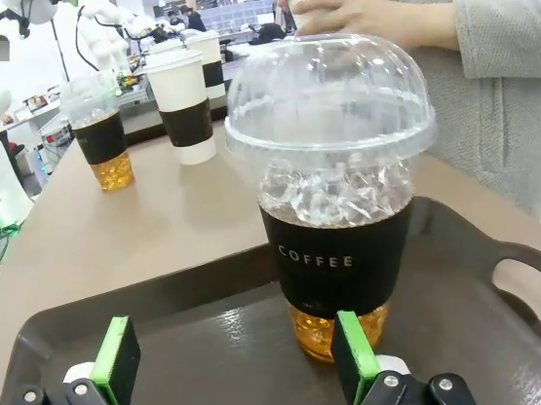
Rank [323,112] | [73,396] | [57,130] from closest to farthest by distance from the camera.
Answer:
[73,396]
[323,112]
[57,130]

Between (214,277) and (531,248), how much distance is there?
24.4 centimetres

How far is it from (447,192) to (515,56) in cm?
16.7

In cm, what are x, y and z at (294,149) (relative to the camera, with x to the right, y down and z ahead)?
(0.8, -1.8, 11.9)

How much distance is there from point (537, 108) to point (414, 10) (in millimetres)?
194

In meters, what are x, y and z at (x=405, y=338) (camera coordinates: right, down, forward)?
(0.089, 0.090, 0.210)

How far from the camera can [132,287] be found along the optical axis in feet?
0.845

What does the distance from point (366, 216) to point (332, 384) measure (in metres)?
0.120

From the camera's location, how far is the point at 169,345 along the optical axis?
0.237m

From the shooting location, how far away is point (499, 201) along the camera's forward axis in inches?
12.56

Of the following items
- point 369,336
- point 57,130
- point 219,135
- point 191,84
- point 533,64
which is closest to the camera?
point 369,336

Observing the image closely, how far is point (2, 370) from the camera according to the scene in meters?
0.222

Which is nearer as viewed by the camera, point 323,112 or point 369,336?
point 323,112

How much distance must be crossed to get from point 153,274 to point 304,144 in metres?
0.248

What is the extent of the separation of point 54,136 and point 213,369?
3.189 meters

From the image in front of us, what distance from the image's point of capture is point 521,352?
17.5 cm

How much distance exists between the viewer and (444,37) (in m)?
0.312

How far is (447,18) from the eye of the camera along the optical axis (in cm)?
30.0

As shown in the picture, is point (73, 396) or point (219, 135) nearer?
point (73, 396)

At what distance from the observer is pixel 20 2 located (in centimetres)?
48.9

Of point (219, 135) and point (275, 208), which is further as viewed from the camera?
point (219, 135)

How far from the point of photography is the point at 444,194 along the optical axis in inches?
13.79

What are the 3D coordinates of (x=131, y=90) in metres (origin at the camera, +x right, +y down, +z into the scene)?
(-0.984, -0.800, 2.281)
